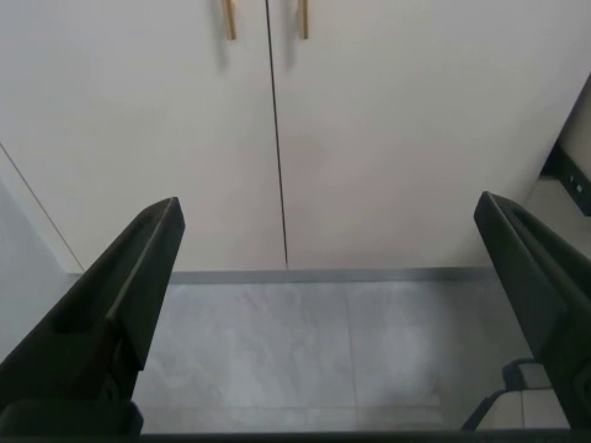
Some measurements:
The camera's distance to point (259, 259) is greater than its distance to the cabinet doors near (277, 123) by 20.0 cm.
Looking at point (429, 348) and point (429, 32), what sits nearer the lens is point (429, 32).
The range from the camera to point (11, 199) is 63.1 cm.
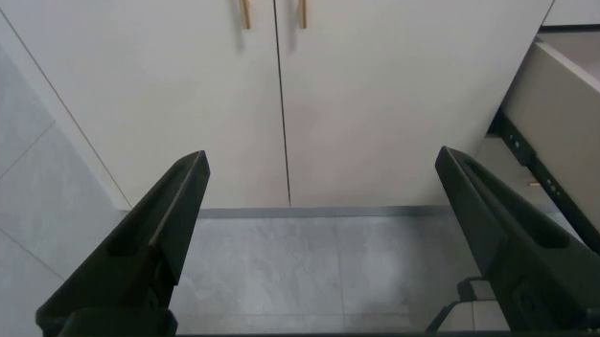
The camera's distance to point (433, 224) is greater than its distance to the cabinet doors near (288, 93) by 30.3 cm.
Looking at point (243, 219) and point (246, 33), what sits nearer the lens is point (246, 33).
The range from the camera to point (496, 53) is 50.5 cm.
